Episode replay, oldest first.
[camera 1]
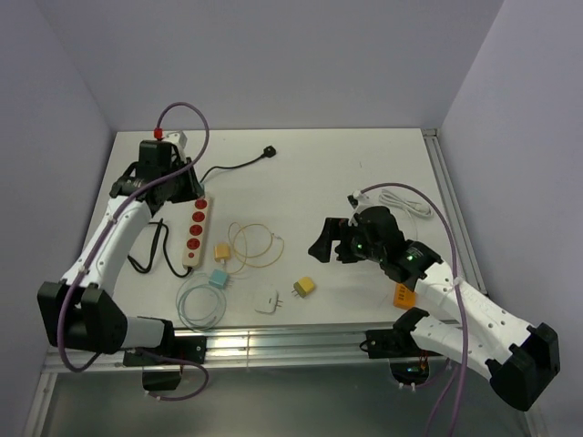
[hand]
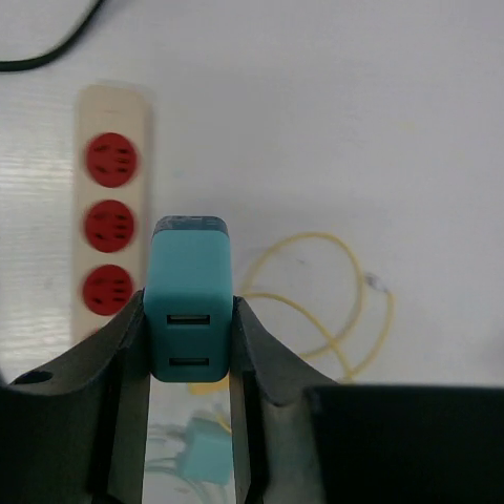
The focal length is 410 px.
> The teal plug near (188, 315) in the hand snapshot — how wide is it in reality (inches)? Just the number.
1.0
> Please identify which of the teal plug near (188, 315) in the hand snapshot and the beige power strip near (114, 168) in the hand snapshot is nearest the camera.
teal plug
